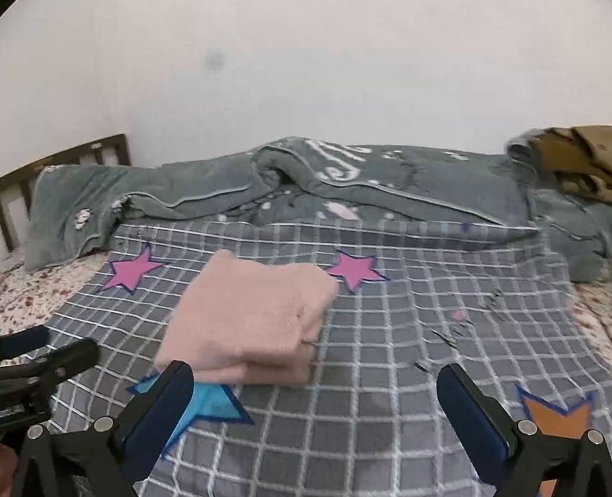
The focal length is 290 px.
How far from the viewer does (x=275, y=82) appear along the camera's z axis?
87.4 centimetres

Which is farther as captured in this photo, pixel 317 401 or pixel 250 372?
pixel 250 372

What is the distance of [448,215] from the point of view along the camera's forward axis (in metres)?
0.529

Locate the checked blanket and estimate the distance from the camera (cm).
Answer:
[379,430], 22.6 cm

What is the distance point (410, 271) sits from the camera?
0.496m

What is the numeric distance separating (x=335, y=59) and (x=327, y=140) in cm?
29.2

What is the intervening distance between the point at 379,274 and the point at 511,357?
10.73 inches

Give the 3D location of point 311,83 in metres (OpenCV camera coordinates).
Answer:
(0.014, -0.555, 0.850)

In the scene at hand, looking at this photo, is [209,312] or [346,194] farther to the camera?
[346,194]

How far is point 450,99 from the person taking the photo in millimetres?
748

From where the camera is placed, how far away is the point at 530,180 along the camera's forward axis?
49.5 cm

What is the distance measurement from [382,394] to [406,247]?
13.77 inches

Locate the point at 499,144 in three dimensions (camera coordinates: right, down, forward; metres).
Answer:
(0.629, -0.368, 0.747)

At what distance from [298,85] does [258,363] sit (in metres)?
0.888

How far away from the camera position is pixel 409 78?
2.494ft

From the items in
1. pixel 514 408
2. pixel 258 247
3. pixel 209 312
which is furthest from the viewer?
pixel 258 247

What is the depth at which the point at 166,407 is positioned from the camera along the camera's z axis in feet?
0.255

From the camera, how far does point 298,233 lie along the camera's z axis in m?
0.594
